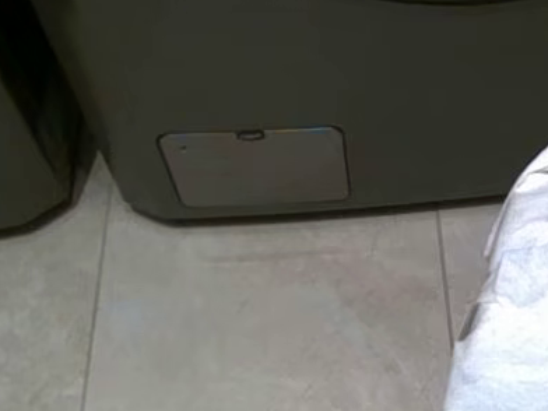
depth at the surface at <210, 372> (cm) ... 88.2
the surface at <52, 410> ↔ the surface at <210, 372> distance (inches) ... 5.5
